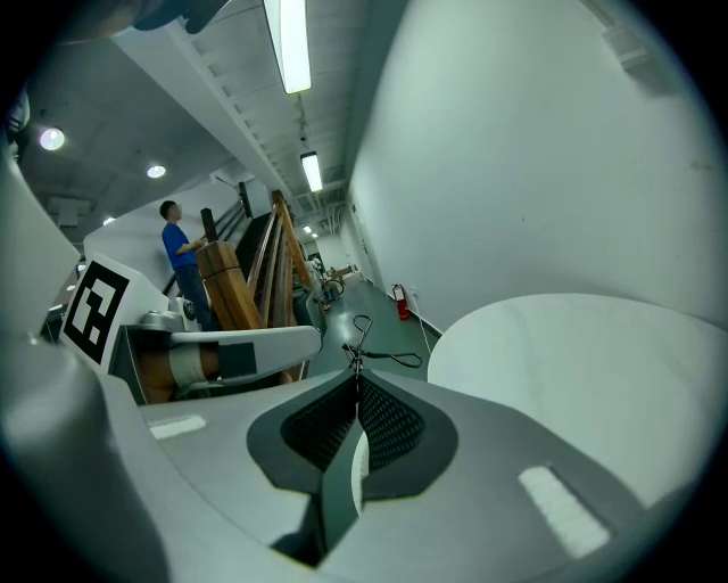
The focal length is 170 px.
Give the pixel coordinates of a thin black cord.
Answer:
(378, 355)

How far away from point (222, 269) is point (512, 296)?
1.307 metres

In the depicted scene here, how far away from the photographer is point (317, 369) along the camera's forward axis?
5.543 feet

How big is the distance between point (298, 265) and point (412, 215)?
6.561ft

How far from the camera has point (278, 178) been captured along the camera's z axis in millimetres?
2118

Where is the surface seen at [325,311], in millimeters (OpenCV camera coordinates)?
(-617, 491, 3274)

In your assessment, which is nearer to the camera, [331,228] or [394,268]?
[394,268]

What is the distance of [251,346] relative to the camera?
3.87 inches

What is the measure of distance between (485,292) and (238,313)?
4.064 ft

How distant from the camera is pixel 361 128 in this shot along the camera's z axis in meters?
1.369

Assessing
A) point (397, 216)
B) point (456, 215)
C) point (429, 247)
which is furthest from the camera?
point (397, 216)

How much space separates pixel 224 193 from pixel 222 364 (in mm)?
5038

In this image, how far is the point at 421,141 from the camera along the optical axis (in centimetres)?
75.2

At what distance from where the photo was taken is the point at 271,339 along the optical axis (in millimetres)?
109

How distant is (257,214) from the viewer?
3.927 meters

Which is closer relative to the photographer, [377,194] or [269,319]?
[269,319]

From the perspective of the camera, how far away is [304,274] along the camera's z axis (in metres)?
2.710

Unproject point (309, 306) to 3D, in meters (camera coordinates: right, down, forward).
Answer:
(-0.614, 0.267, 2.157)
